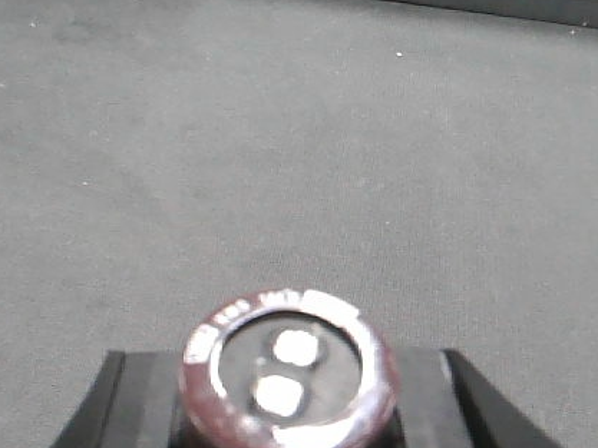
Q: How much is the distance from the dark maroon cylindrical capacitor near <284, 384> to point <489, 75> in cm? Digits only.
A: 71.3
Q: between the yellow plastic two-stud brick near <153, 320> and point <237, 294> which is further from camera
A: yellow plastic two-stud brick not found
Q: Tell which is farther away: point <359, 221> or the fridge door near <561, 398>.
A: no fridge door visible
